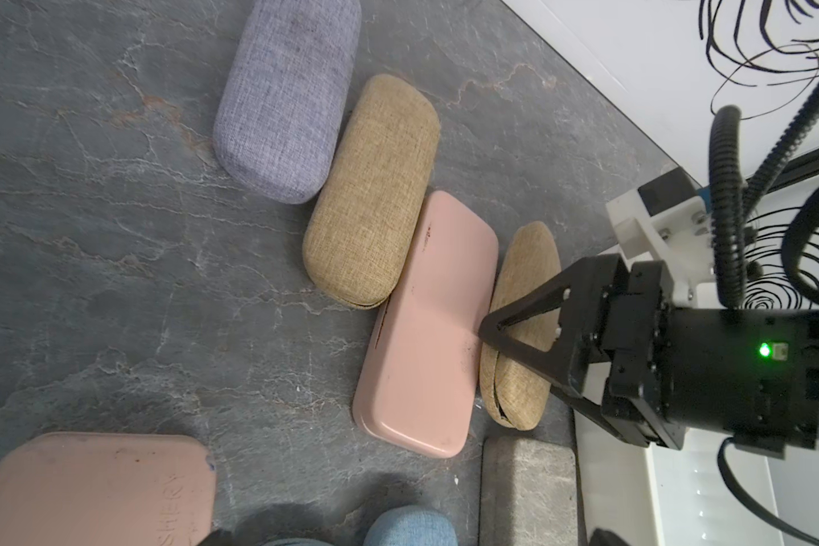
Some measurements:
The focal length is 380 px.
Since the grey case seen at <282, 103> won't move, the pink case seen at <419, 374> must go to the left in the image to meet it.
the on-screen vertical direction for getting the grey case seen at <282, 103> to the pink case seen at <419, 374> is down
